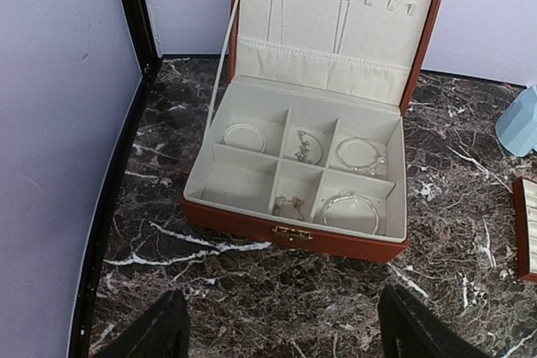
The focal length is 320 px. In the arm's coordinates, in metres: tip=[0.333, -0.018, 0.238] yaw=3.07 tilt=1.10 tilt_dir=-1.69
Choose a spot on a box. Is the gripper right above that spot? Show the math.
Box: pixel (298, 167)
Spot straight below the gripper: (264, 337)
Gap right in the picture ≈ 0.036 m
Gap up in the picture ≈ 0.182 m
Picture right, in the arm's axes = (cos(yaw), sin(yaw)) = (cos(3.07), sin(3.07)) = (-0.997, 0.072)
Picture up, in the arm's axes = (-sin(yaw), cos(yaw)) = (-0.072, -0.997)
Move = gap right · picture right + gap up · picture up = 0.036 · (-0.997, 0.072) + 0.182 · (-0.072, -0.997) = (-0.049, -0.179) m
New position = tip + move = (0.333, -0.018) + (-0.049, -0.179) = (0.284, -0.197) m
Length of the move = √((-0.049)² + (-0.179)²) = 0.186 m
Lined up (within 0.02 m)? 0.186 ≥ 0.02, so no
